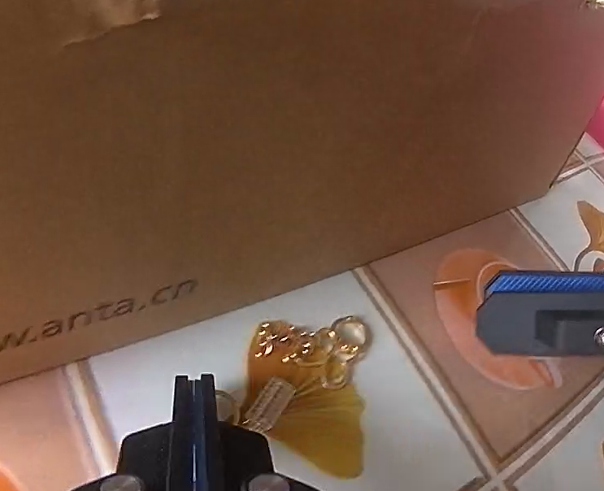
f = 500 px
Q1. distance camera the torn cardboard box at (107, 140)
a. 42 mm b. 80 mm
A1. b

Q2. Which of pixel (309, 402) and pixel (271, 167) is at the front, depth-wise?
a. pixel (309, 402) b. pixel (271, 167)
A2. b

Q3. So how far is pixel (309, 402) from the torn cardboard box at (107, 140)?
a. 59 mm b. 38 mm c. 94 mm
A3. c

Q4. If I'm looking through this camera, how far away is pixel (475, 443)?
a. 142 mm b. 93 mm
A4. a

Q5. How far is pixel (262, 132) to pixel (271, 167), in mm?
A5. 12 mm

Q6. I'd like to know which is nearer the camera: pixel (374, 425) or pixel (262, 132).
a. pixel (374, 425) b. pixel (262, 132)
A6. b

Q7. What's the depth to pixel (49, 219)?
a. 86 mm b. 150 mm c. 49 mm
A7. a

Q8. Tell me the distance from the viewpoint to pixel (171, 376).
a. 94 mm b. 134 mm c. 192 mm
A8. b

